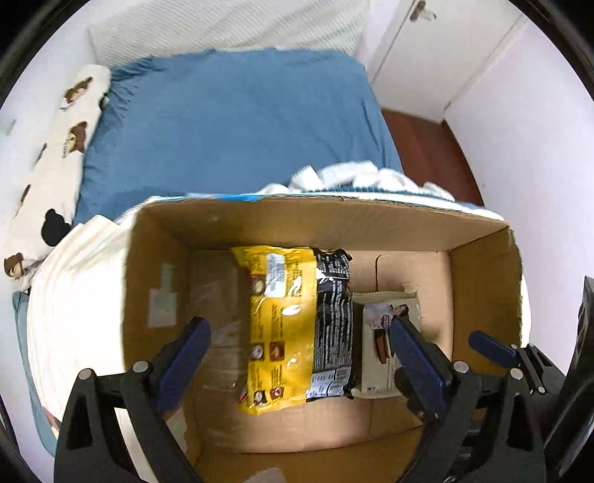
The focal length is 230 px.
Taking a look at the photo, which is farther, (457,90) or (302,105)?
(457,90)

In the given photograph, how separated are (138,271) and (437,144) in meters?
2.09

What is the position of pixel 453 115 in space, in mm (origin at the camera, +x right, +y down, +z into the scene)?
(1387, -1237, 1417)

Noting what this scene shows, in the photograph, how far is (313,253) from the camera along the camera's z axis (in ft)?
0.69

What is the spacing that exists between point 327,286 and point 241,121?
72.6 centimetres

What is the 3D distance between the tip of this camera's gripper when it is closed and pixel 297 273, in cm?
6.2

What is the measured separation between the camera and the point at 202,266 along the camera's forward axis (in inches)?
8.63

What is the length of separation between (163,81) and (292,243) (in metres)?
1.10

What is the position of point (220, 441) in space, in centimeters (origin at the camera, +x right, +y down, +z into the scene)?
(-8.9, 21.3, 17.9)

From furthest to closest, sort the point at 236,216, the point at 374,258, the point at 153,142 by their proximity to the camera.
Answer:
the point at 153,142
the point at 374,258
the point at 236,216

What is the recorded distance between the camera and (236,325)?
210 mm

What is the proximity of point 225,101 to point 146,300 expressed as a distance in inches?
33.38

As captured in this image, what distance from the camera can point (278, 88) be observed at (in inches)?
29.39

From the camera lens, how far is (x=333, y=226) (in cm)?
17.1

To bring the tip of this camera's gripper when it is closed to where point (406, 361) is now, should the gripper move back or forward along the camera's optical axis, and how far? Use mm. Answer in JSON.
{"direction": "back", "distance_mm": 42}

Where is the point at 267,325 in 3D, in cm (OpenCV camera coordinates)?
(-2.5, 5.9, 17.8)

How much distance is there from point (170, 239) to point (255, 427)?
0.21 metres

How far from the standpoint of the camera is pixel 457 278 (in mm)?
239

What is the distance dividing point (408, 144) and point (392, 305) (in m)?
1.65

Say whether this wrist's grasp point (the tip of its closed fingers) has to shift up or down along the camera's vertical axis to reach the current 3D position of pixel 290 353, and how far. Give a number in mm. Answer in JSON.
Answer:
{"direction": "down", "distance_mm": 51}

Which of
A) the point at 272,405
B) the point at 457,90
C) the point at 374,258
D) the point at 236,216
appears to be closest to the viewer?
the point at 236,216

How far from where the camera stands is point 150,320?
141 mm

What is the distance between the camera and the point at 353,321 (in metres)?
0.21

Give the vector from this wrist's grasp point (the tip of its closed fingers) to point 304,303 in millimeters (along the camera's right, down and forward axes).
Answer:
(5, 8, 58)

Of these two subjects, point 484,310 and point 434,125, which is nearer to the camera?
point 484,310

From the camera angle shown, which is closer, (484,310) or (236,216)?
(236,216)

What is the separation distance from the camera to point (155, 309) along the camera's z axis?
0.15 metres
